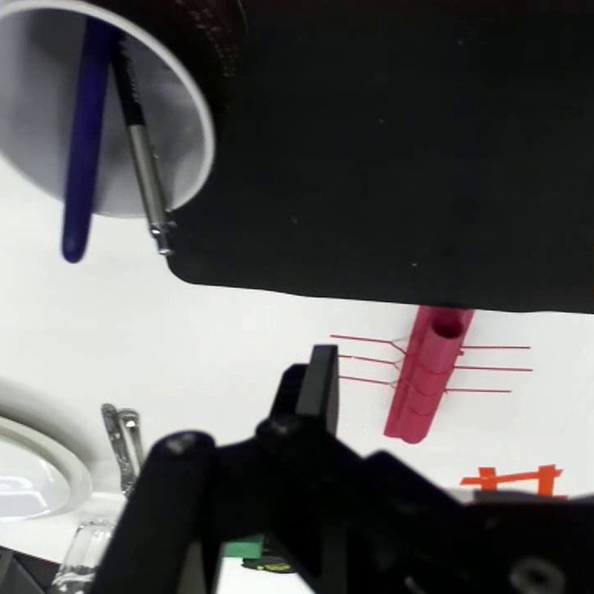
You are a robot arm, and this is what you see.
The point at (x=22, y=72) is 73 mm above the work surface.
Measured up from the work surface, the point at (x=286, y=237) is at 0 mm.
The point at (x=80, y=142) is 87 mm above the work surface.
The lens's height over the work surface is 299 mm.
